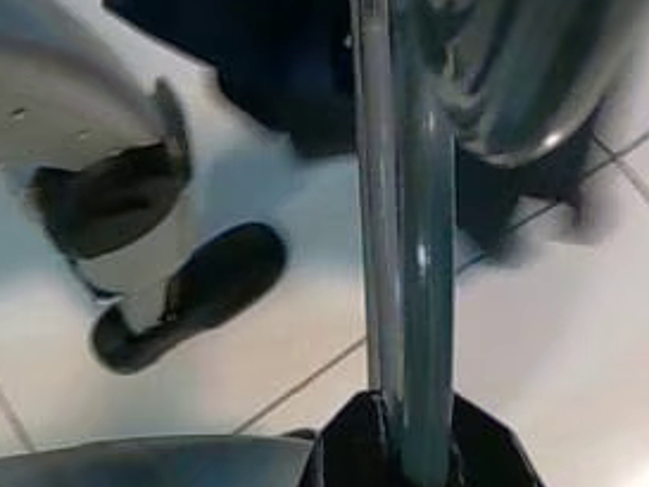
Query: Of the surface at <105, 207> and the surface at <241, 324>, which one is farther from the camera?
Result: The surface at <241, 324> is further.
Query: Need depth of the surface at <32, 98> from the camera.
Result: The surface at <32, 98> sits about 39.3 cm away.
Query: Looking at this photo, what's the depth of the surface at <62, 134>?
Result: 43.5 cm, roughly.
